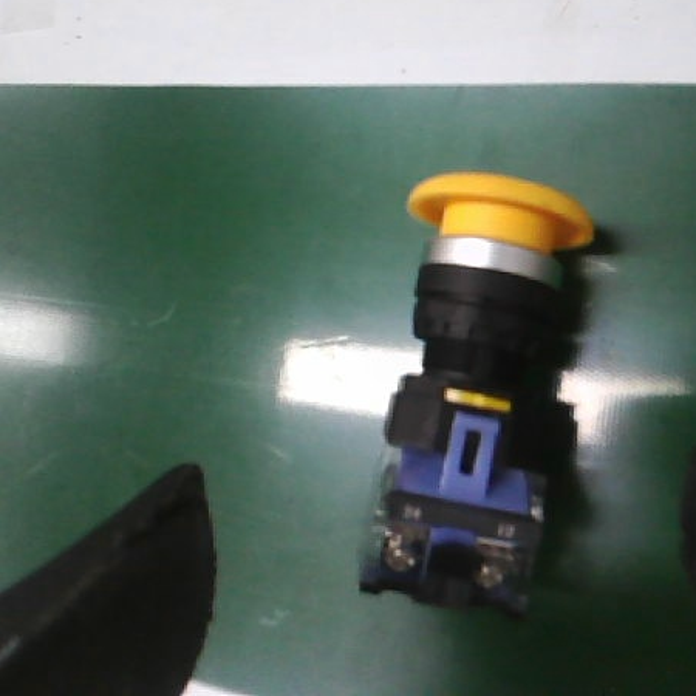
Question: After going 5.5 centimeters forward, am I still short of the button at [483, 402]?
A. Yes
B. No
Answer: B. No

